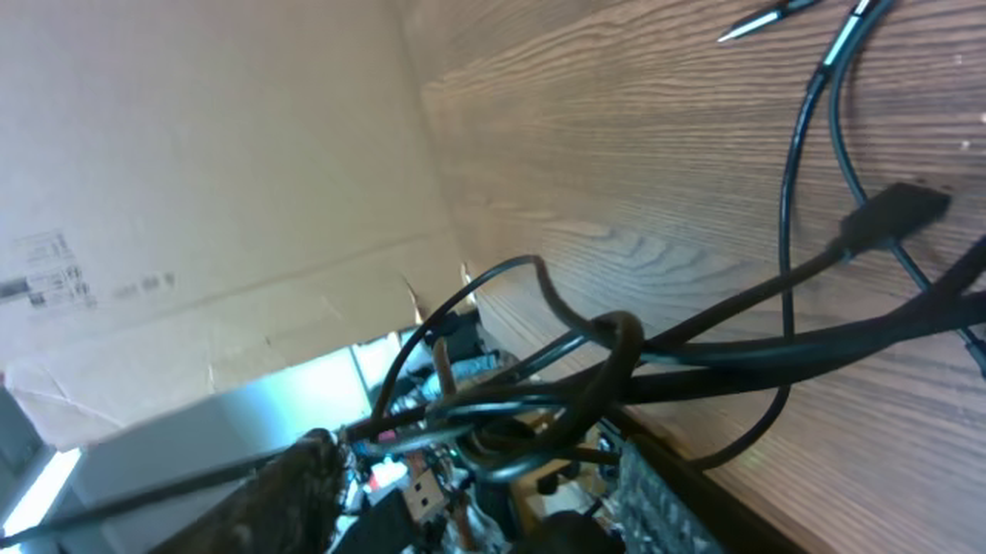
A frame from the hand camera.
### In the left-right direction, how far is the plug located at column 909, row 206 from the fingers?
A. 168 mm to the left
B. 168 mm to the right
B

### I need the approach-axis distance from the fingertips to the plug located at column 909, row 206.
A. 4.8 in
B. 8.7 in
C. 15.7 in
A

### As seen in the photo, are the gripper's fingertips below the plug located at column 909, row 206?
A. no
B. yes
B

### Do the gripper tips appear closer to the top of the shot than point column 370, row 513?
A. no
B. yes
B

